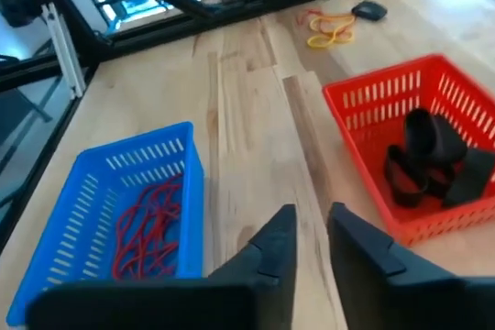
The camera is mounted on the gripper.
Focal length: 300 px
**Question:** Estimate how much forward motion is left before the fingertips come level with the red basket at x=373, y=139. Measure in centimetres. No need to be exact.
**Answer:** Still 18 cm.

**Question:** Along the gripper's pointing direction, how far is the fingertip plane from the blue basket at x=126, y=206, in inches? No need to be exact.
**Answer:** I'd say 6 in.

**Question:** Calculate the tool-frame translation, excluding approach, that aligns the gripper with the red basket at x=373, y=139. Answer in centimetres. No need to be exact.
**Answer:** In the gripper frame, pointing the fingers straight at the red basket at x=373, y=139 calls for a shift of 7 cm to the right and 2 cm down.

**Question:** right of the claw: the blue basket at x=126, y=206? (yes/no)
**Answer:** No.

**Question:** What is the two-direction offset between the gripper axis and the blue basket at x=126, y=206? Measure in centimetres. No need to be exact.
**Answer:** Move 17 cm to the left and 9 cm down.

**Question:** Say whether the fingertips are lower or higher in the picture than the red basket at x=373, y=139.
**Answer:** The fingertips are lower in the picture.

